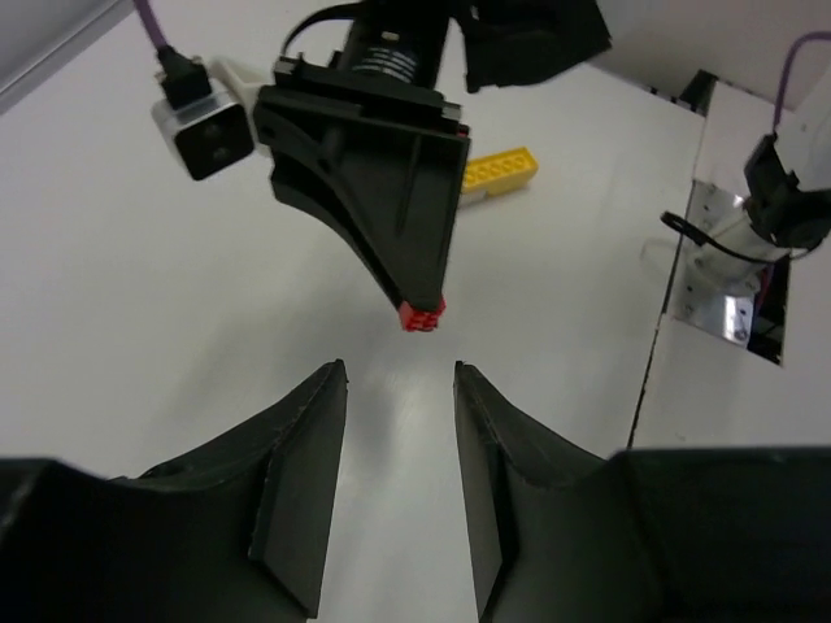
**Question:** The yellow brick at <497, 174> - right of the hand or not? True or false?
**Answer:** True

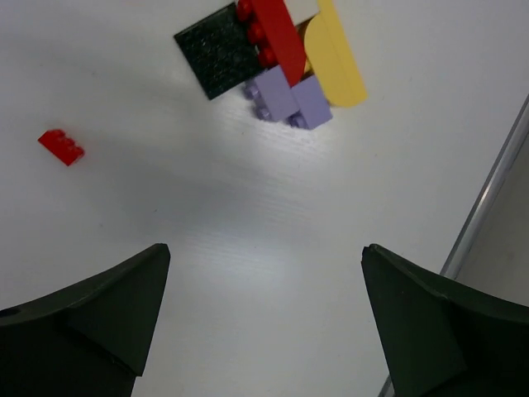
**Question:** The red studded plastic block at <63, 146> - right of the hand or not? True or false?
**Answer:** False

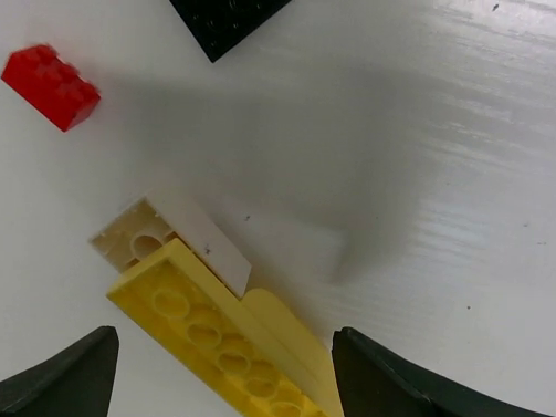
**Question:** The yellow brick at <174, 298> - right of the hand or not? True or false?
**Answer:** False

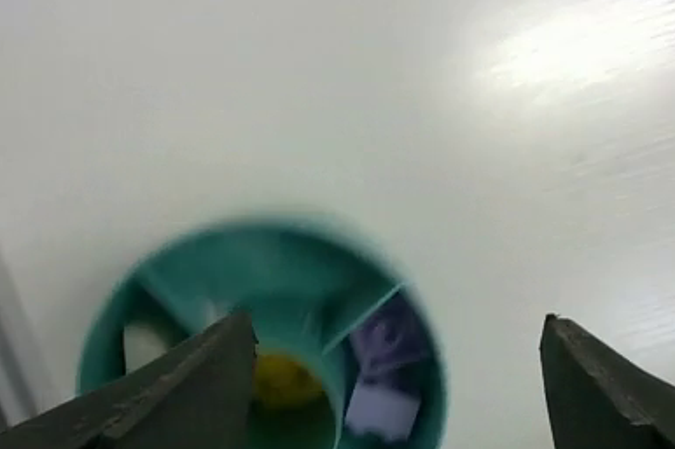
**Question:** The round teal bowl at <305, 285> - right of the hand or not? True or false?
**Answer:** False

